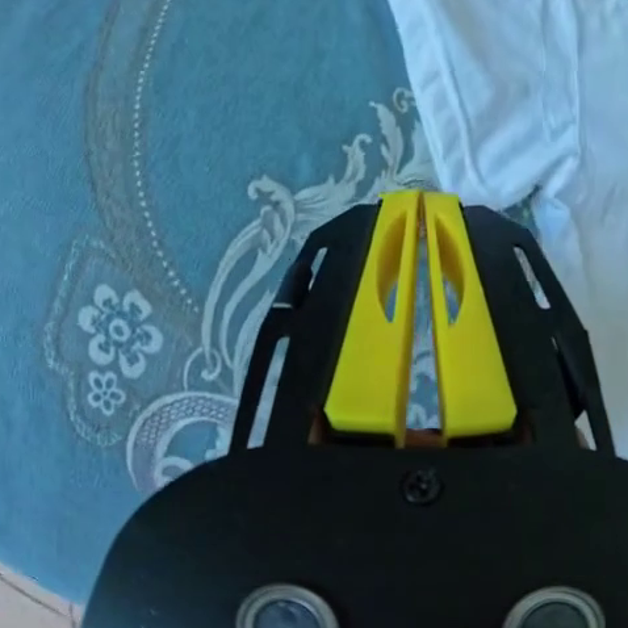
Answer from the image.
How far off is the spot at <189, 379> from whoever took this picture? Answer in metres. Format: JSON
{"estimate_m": 0.157}

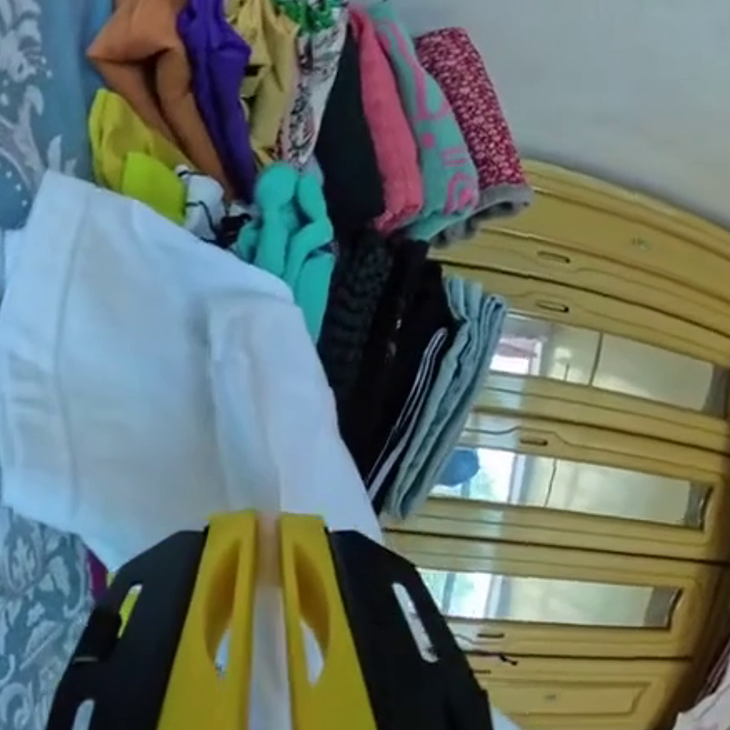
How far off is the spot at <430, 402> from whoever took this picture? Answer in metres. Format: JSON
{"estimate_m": 0.638}

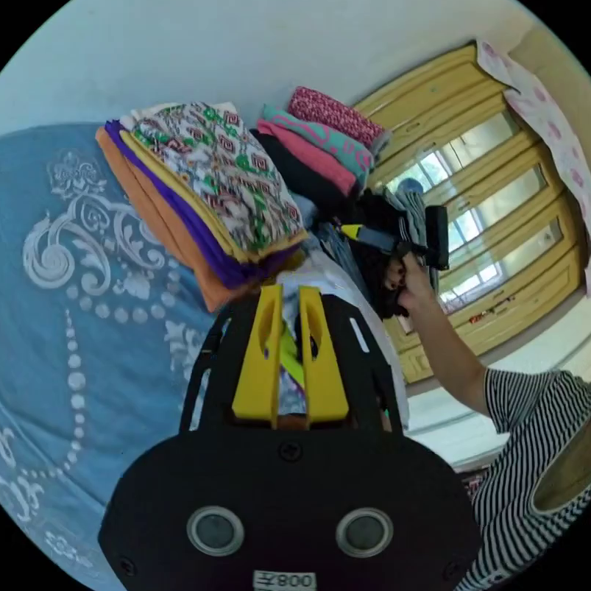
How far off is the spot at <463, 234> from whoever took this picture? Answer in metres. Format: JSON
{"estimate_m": 0.821}

